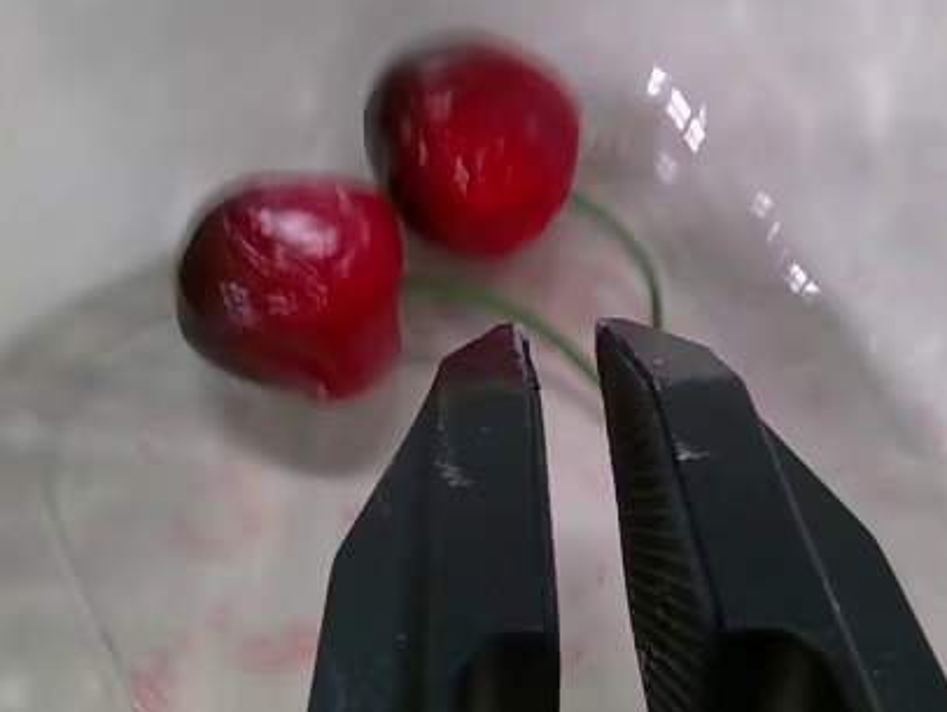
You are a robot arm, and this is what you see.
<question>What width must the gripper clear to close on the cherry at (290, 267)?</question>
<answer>1.1 in</answer>
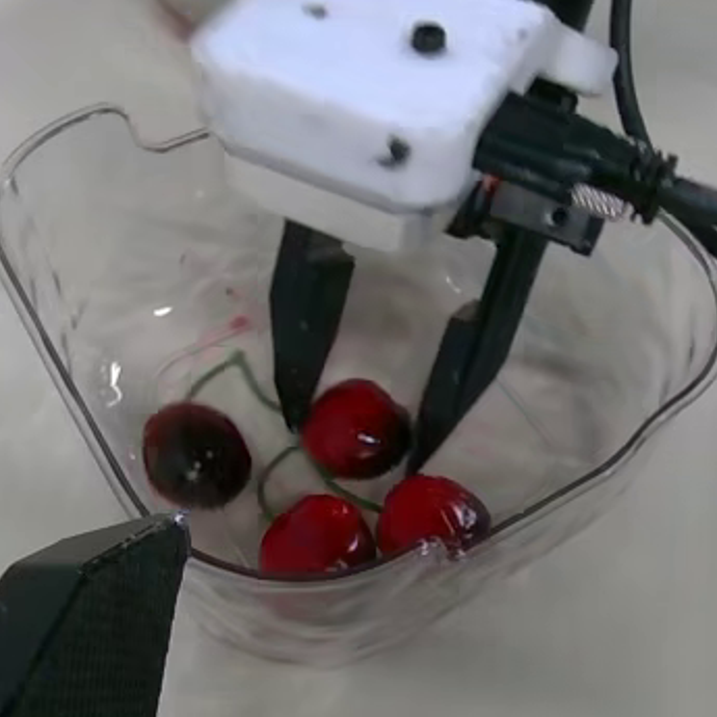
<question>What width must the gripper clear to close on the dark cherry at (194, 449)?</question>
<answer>1.1 in</answer>
